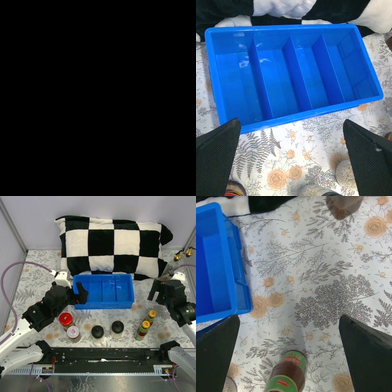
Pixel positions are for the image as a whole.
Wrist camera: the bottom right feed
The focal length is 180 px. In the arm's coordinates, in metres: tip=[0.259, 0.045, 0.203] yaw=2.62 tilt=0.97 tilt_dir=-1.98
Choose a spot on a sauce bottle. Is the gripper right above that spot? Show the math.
Sauce bottle: at (288, 375)
Going straight down, the gripper lands at: (306, 314)
Gap right in the image ≈ -0.014 m
Gap up in the image ≈ -0.075 m
Image right, in the arm's axes = (cos(yaw), sin(yaw)) = (cos(2.62), sin(2.62)) = (-0.867, 0.498)
Image up, in the arm's axes = (-sin(yaw), cos(yaw)) = (-0.498, -0.867)
Move = gap right · image right + gap up · image up = -0.014 · (-0.867, 0.498) + (-0.075) · (-0.498, -0.867) = (0.049, 0.058) m
Target = tip + move = (0.259, 0.045) + (0.049, 0.058) = (0.308, 0.103) m
Distance to move = √(0.049² + 0.058²) = 0.076 m
Lined up (within 0.02 m)? 0.076 ≥ 0.02, so no
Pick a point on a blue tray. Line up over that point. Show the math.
Blue tray: at (241, 290)
Going straight down, the gripper lands at: (306, 314)
Gap right in the image ≈ -0.115 m
Gap up in the image ≈ 0.044 m
Image right, in the arm's axes = (cos(yaw), sin(yaw)) = (cos(2.62), sin(2.62)) = (-0.867, 0.498)
Image up, in the arm's axes = (-sin(yaw), cos(yaw)) = (-0.498, -0.867)
Move = gap right · image right + gap up · image up = -0.115 · (-0.867, 0.498) + 0.044 · (-0.498, -0.867) = (0.078, -0.095) m
Target = tip + move = (0.259, 0.045) + (0.078, -0.095) = (0.337, -0.050) m
Distance to move = √(0.078² + (-0.095)²) = 0.123 m
Lined up before the move (within 0.02 m)? 0.123 ≥ 0.02, so no
